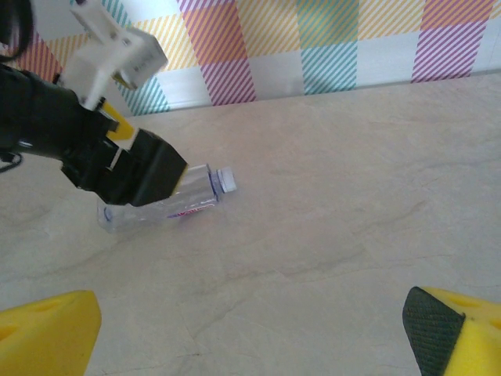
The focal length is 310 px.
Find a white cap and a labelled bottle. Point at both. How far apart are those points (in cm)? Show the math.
White cap: pixel (225, 174), depth ~ 39.3 cm
Labelled bottle: pixel (202, 187), depth ~ 38.8 cm
Difference across the image ~ 3.3 cm
Depth difference = 39.3 - 38.8 = 0.5 cm
Straight-line distance = sqrt(difference across the image**2 + depth difference**2) = sqrt(3.3**2 + 0.5**2) = 3.3 cm
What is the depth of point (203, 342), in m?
0.304
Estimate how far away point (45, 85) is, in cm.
21.6
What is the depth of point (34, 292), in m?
0.388
